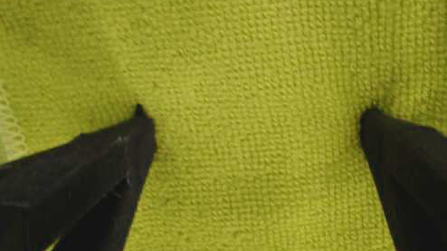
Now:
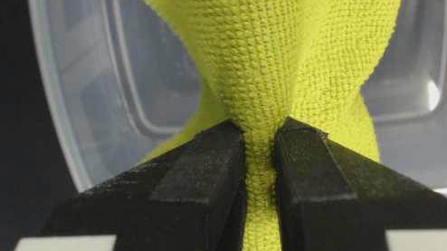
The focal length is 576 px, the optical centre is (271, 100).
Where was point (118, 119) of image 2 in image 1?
out of view
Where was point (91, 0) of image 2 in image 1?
out of view
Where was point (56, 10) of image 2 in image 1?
out of view
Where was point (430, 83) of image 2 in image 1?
out of view
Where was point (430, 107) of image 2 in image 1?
out of view
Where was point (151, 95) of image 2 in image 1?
out of view
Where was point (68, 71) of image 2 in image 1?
out of view
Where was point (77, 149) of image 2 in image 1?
out of view
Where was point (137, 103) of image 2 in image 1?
out of view
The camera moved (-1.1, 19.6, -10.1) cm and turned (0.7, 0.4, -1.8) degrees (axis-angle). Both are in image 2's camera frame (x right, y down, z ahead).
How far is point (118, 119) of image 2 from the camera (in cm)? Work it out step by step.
Same point in image 1: out of view, so can't triangulate
Depth by eye ≈ 31.5 cm
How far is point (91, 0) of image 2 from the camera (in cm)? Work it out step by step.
Same point in image 1: out of view, so can't triangulate
Depth by eye ≈ 30.1 cm
